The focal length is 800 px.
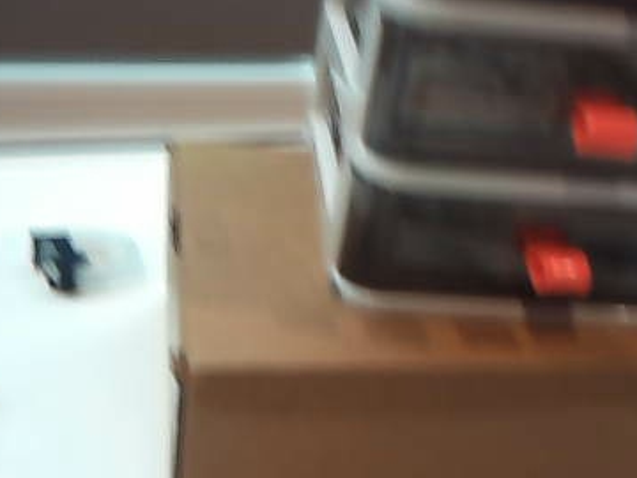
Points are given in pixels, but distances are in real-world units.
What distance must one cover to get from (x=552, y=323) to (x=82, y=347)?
8.29 inches

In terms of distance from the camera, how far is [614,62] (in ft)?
0.781

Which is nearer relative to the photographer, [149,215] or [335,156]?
[335,156]

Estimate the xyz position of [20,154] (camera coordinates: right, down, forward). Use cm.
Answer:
(-19.6, -5.5, 52.9)

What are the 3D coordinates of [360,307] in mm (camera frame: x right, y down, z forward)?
(14, 23, 267)

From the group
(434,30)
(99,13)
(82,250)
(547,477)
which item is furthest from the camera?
(99,13)

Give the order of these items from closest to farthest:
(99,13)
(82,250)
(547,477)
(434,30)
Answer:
(434,30) → (547,477) → (82,250) → (99,13)

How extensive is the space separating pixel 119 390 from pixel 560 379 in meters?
0.185

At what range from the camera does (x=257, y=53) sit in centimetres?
70.9

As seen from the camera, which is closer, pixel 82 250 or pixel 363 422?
pixel 363 422

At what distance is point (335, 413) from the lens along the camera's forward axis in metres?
0.248

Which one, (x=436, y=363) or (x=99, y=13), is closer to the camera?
(x=436, y=363)

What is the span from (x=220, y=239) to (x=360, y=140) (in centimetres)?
7.2

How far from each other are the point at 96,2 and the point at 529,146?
0.489 m

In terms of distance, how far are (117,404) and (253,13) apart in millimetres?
438

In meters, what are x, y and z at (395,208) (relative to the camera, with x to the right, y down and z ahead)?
(0.024, -0.010, 0.254)

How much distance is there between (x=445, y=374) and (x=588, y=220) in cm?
6.9

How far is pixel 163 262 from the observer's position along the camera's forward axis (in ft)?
1.434

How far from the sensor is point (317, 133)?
345 millimetres

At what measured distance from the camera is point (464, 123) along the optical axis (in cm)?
24.3

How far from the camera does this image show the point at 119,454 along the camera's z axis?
1.026ft

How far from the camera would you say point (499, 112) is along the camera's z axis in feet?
0.795

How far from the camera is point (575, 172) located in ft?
0.827
